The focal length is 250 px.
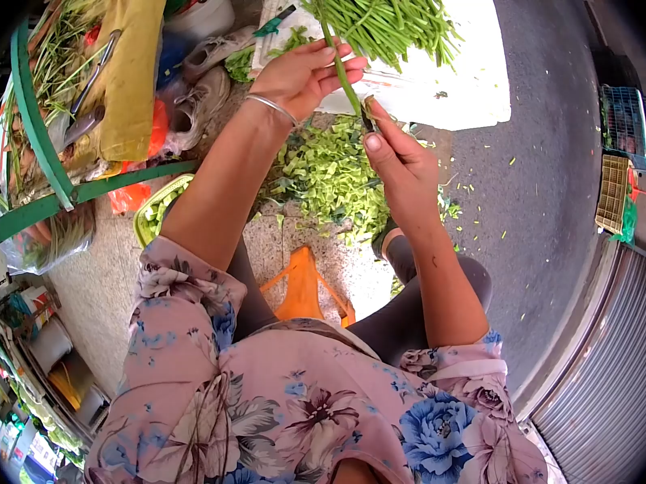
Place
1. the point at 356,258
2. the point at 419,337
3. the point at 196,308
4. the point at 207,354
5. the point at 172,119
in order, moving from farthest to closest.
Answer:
the point at 356,258
the point at 172,119
the point at 419,337
the point at 196,308
the point at 207,354

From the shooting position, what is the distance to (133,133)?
22.7 centimetres

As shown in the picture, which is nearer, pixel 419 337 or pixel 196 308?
pixel 196 308

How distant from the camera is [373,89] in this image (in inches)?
16.89

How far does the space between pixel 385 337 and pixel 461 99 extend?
507mm

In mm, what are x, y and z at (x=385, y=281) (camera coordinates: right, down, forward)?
(209, 133, 808)

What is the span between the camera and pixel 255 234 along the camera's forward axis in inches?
29.38

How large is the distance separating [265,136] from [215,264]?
14.0cm

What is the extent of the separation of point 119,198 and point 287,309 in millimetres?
530

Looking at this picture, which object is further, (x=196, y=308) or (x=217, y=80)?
(x=217, y=80)

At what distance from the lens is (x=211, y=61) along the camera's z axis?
499 millimetres

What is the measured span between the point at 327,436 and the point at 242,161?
234mm

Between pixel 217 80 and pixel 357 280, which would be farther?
pixel 357 280

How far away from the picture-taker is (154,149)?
1.612ft

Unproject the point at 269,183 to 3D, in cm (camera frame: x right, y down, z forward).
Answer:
(-15.6, -17.1, 69.7)

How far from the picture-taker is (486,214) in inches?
39.30

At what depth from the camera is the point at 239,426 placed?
0.136 m

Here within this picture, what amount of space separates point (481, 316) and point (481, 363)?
0.197 ft

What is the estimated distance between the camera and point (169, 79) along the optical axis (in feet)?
1.596

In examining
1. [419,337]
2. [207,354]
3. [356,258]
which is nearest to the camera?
[207,354]

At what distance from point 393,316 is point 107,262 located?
1.079 metres

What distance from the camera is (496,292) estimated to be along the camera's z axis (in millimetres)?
1147

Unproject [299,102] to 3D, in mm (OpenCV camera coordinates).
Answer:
(-23, -138, 217)
